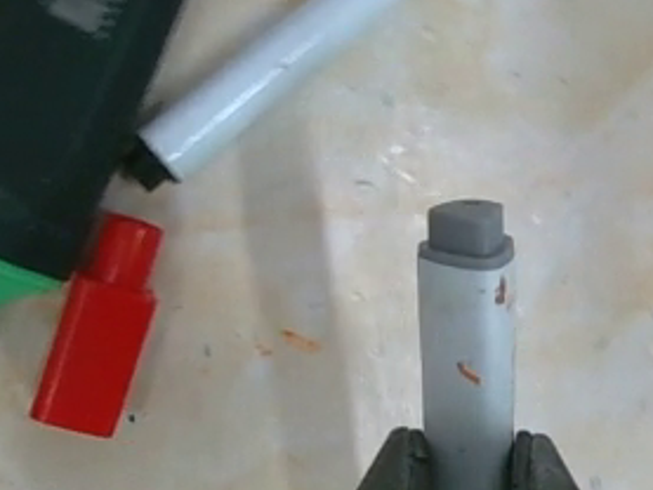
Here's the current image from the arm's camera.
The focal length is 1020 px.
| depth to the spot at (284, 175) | 18 cm. |
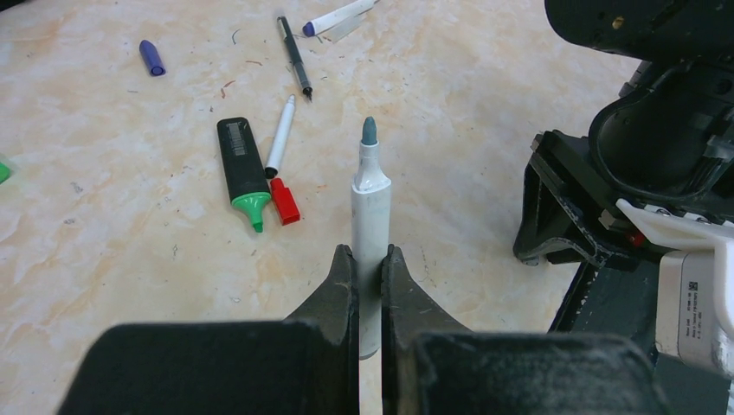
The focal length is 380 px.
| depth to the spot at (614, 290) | 29 cm. |
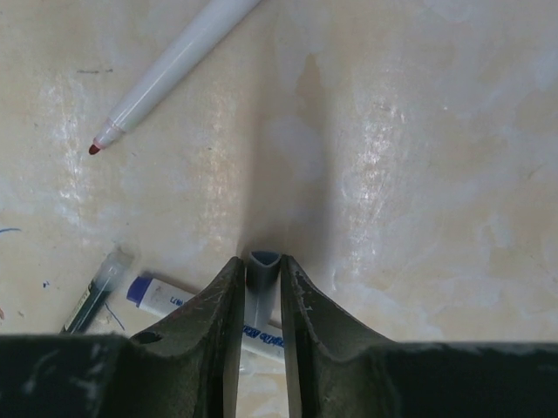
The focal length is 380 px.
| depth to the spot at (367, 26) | 12 cm. |
